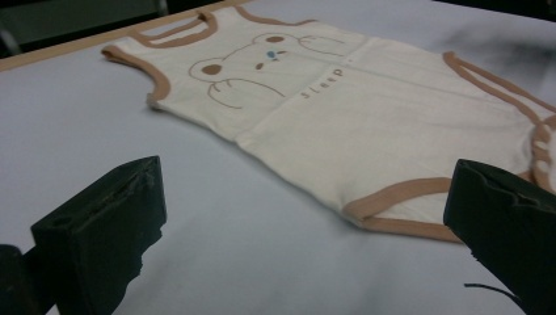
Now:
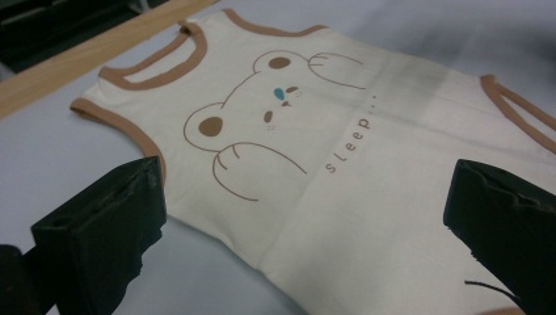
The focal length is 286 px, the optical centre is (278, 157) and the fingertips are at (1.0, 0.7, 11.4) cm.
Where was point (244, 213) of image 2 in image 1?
[228, 113]
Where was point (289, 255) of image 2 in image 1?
[260, 135]
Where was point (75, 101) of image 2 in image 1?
[107, 47]
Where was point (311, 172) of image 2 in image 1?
[288, 96]
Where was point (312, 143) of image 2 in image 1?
[293, 81]
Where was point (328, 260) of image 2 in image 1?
[293, 140]
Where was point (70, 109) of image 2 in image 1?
[102, 52]
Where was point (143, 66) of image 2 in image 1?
[164, 35]
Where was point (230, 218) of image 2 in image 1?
[216, 116]
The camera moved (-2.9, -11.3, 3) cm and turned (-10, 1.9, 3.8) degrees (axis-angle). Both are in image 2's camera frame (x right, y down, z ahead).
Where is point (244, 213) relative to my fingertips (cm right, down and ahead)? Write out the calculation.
In image 1: (228, 113)
Lens distortion: small
Without the rotation = (228, 113) rotated by (10, -1.9, -3.8) degrees = (211, 63)
Shift in y = 63 - 213 = -150 px
Pixels from centre = 63 - 157 = -94 px
Depth = (focal length × move down - pixels from centre × move ahead) / shift = (286 × (-11.3) - (-94) × 3) / (-150) = (-3231.8 - (-282)) / (-150) = -2949.8 / (-150) = 19.7 cm
Right of the camera = (x - centre x) × depth / focal length = (244 - 278) × 19.7 / 286 = -2.3 cm
Down from the camera = (y - centre y) × depth / focal length = (213 - 157) × 19.7 / 286 = 3.9 cm
Offset = (right, down, depth) - fingertips = (-2.3, 3.9, 19.7) - (1.0, 0.7, 11.4) = (-3.3, 3.2, 8.3) cm
Between the fingers? no
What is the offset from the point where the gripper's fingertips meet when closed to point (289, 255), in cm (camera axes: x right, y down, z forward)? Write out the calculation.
In image 1: (260, 135)
Lens distortion: small
Without the rotation = (260, 135) rotated by (10, -1.9, -3.8) degrees = (247, 85)
Shift in y = 85 - 255 = -170 px
Pixels from centre = 85 - 157 = -72 px
Depth = (focal length × move down - pixels from centre × move ahead) / shift = (286 × (-11.3) - (-72) × 3) / (-170) = (-3231.8 - (-216)) / (-170) = -3015.8 / (-170) = 17.7 cm
Right of the camera = (x - centre x) × depth / focal length = (289 - 278) × 17.7 / 286 = 0.7 cm
Down from the camera = (y - centre y) × depth / focal length = (255 - 157) × 17.7 / 286 = 6.1 cm
Offset = (right, down, depth) - fingertips = (0.7, 6.1, 17.7) - (1.0, 0.7, 11.4) = (-0.3, 5.4, 6.3) cm
Between the fingers? no
